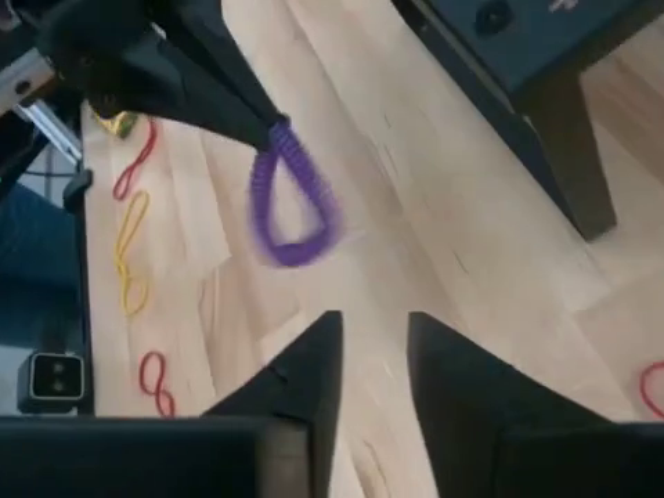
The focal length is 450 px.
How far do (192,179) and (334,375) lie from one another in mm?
374

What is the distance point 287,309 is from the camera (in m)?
0.31

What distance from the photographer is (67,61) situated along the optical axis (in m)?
0.16

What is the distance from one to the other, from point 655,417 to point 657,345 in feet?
0.10

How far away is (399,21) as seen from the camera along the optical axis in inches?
12.88

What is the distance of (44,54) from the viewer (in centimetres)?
15.3

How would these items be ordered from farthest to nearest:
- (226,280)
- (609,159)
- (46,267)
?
(46,267) > (226,280) > (609,159)

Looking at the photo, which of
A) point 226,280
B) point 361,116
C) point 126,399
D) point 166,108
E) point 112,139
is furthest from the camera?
point 112,139

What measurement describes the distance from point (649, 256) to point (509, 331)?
0.07 metres

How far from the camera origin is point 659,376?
0.18 metres

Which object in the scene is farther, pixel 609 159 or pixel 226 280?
pixel 226 280

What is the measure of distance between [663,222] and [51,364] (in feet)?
1.50

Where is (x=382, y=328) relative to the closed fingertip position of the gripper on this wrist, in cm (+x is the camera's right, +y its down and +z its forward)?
(1.7, 2.7, 15.2)

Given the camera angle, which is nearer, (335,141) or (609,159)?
(609,159)

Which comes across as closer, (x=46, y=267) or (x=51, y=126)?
(x=51, y=126)

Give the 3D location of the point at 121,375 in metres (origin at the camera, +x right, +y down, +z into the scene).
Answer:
(-0.186, 0.112, 0.395)

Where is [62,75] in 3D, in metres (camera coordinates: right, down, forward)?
(-0.096, -0.062, 0.160)

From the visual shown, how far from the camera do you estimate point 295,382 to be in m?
0.07

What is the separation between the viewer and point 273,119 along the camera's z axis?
168 mm

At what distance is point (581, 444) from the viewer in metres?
0.04

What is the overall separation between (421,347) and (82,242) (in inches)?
20.47

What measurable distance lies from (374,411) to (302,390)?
19.7 centimetres

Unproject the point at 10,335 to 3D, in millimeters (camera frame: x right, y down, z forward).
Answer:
(-519, 140, 723)

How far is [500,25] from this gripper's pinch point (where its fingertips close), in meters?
0.08

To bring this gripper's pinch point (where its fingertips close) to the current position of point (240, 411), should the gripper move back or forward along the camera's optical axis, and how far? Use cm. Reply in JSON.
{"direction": "back", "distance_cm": 4.9}

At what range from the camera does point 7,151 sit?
18.7 cm

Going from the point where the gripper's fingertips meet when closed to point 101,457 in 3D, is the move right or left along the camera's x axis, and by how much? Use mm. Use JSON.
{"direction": "left", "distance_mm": 30}
